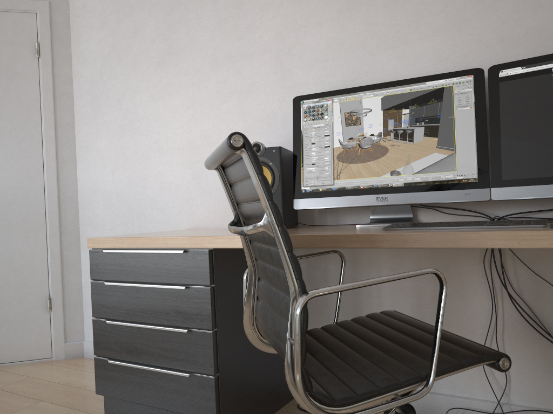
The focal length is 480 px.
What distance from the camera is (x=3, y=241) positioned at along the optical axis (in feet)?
9.10

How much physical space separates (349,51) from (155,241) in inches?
43.3

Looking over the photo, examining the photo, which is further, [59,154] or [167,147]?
[59,154]

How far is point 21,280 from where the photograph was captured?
2.79 metres

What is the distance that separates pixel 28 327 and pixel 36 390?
1.85 ft

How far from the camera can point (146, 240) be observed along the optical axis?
5.83ft

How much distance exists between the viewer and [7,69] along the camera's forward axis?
9.17 ft

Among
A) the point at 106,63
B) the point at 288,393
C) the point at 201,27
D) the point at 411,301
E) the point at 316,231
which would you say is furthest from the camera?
the point at 106,63

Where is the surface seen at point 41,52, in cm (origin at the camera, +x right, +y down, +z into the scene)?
(-139, -92, 283)

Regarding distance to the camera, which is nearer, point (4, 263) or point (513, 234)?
point (513, 234)

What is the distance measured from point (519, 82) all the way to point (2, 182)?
106 inches

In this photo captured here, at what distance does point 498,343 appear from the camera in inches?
67.9

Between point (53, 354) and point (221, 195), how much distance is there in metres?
1.49

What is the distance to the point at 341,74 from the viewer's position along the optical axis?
2.01 m

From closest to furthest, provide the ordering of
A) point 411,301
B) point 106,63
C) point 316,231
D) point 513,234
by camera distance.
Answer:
point 513,234
point 316,231
point 411,301
point 106,63

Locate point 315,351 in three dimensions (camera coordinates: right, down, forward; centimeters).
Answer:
(11, 39, 130)

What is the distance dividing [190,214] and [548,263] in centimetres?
159

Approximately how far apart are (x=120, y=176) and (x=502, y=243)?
2.10 meters

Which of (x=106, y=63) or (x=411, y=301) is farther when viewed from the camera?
(x=106, y=63)

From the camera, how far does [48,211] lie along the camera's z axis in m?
2.83

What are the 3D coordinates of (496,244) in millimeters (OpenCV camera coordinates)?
(539, 92, 1176)

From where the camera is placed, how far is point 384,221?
189cm

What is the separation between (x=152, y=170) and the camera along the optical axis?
2566 mm
